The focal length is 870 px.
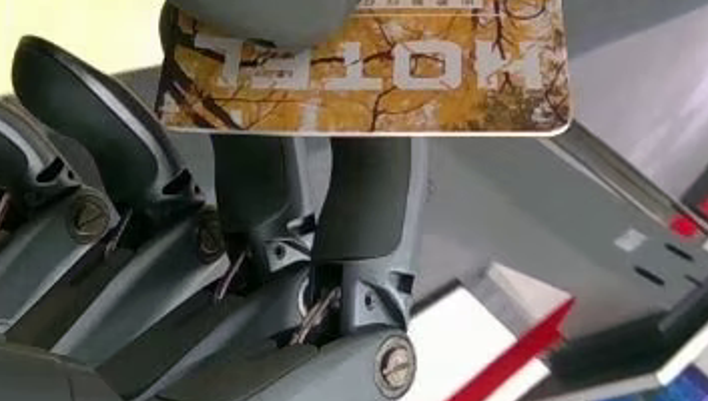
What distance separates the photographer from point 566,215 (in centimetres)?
141.7

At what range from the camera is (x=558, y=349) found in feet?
4.778

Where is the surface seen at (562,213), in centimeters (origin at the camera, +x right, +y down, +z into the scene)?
(34.0, 2.1, 141.6)

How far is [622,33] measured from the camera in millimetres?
3533

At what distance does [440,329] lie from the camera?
399.7 cm

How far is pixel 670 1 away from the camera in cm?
368.4

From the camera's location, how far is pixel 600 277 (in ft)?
4.387

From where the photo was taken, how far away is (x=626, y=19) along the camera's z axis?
3.430m

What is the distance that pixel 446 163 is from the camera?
148.9 cm

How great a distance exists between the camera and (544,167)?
4.904ft
